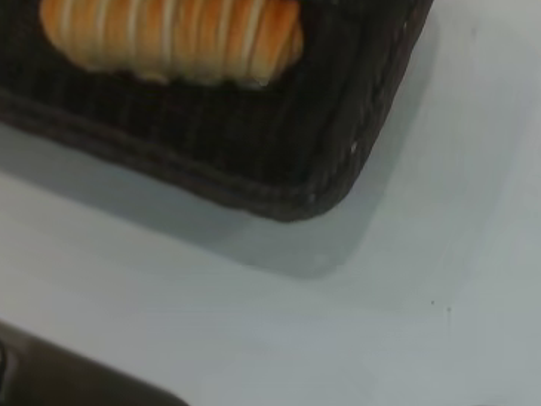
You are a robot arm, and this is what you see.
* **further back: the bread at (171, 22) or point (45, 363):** point (45, 363)
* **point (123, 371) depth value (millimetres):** 497
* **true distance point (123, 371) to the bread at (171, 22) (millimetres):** 193
